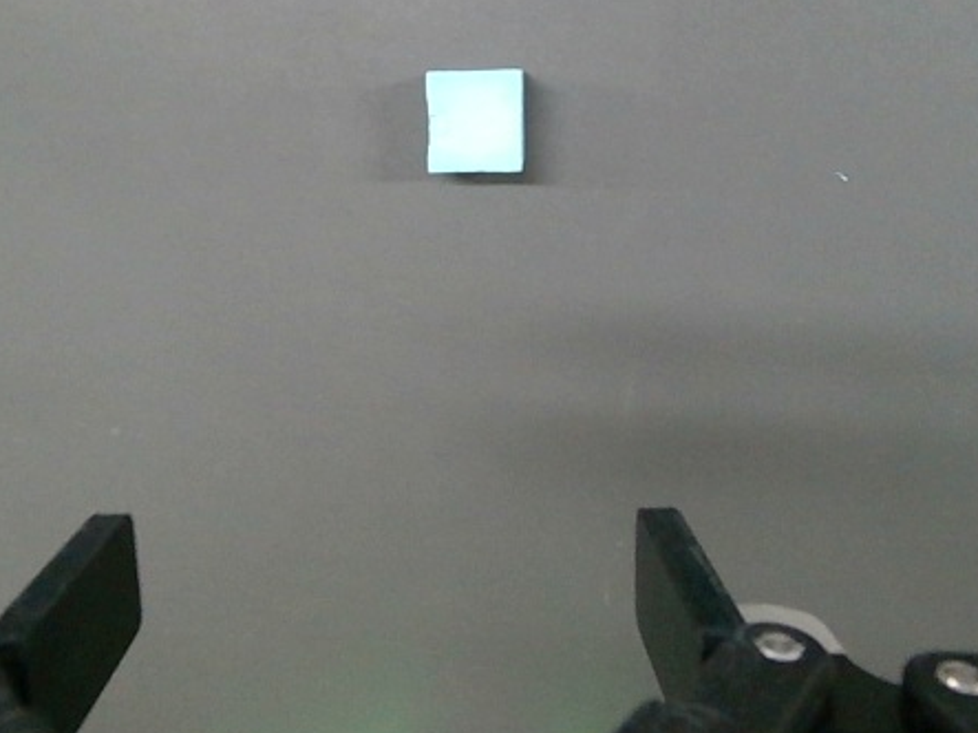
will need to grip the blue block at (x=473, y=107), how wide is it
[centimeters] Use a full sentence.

From the image, the width of the blue block at (x=473, y=107) is estimated at 5.7 centimeters.

